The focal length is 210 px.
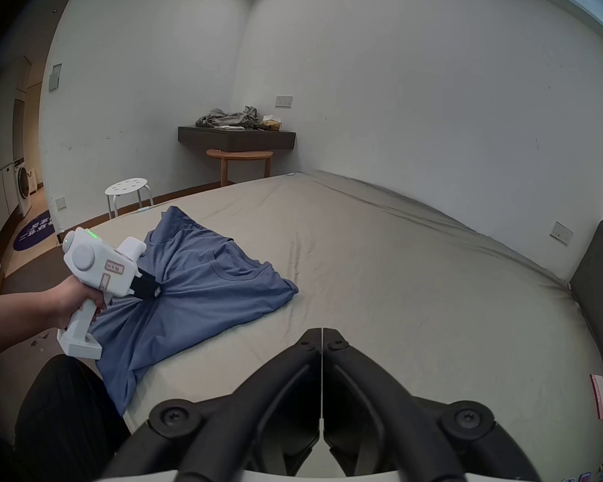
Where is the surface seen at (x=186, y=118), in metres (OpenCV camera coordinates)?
(-1.111, -1.138, 1.615)

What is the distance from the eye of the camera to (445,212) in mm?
1079

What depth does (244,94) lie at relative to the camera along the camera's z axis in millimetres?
1731

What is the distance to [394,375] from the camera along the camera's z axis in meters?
0.30

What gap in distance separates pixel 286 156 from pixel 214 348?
1645 millimetres

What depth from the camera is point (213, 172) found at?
2150 millimetres

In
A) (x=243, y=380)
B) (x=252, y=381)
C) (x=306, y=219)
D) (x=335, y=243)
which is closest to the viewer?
(x=252, y=381)

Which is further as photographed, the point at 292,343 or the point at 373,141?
the point at 373,141

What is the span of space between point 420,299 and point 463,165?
952mm

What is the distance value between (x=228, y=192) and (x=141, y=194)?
1.34m

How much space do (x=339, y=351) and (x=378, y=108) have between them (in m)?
1.44

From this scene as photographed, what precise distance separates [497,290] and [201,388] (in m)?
0.89

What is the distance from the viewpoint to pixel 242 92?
1746 millimetres

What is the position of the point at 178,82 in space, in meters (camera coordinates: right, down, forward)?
(-1.144, -1.399, 1.358)

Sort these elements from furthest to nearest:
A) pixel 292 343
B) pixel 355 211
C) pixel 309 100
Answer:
1. pixel 309 100
2. pixel 355 211
3. pixel 292 343

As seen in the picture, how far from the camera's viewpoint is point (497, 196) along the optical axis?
32.88 inches

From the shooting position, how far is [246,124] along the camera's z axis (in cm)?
152.3

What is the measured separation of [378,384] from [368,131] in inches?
56.71

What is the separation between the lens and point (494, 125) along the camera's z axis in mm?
712

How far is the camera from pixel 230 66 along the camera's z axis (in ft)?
5.29

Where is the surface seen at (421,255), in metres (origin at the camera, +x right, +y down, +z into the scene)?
(0.422, 0.050, 0.667)

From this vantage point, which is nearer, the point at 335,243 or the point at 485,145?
the point at 335,243

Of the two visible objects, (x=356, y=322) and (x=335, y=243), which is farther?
(x=335, y=243)
